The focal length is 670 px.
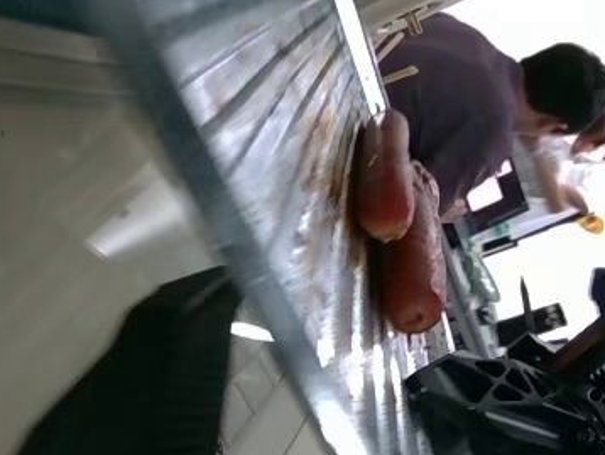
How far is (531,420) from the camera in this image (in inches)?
7.67

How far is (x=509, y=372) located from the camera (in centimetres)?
20.2

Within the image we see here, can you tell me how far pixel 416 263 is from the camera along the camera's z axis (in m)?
0.181

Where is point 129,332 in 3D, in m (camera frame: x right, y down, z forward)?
(-0.020, 0.012, 0.080)

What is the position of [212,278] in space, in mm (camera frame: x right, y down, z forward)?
(-12, 7, 89)

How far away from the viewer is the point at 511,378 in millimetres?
202

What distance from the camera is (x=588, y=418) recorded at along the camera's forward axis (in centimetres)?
20.7

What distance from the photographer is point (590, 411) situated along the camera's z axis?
209 mm

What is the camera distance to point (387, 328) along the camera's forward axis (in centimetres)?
17.7

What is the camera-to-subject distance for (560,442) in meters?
0.201

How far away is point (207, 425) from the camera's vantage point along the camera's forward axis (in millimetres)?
81
